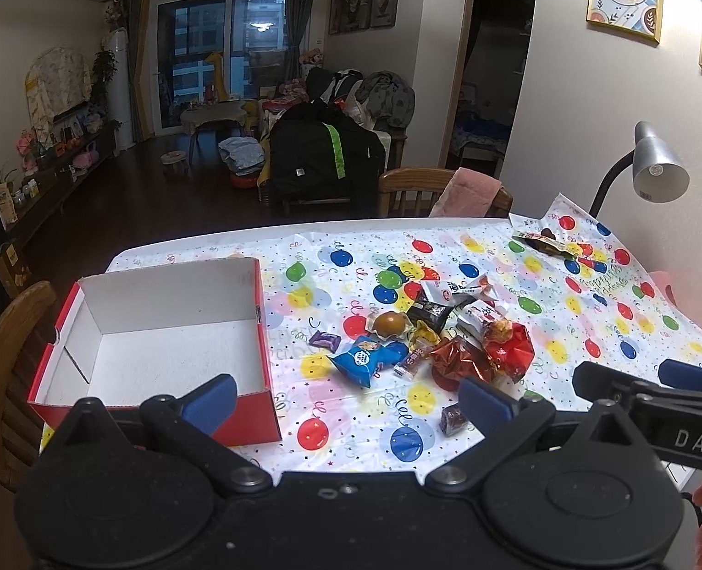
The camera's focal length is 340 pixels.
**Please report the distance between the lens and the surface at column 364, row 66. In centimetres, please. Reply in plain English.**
From where the picture was taken, the surface at column 364, row 66 is about 262.3 centimetres away.

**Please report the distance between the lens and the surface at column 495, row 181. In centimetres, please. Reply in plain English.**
From where the picture was taken, the surface at column 495, row 181 is about 97.5 centimetres away.

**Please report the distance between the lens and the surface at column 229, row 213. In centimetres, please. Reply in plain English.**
From where the picture was taken, the surface at column 229, row 213 is about 220.8 centimetres away.

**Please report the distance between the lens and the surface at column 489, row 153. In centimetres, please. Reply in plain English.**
From where the picture was taken, the surface at column 489, row 153 is about 323.8 centimetres away.

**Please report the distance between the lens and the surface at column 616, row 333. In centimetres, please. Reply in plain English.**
From where the picture was taken, the surface at column 616, row 333 is about 52.0 centimetres away.

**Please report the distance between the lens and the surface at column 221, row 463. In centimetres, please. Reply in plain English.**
From where the picture was taken, the surface at column 221, row 463 is about 6.1 centimetres away.

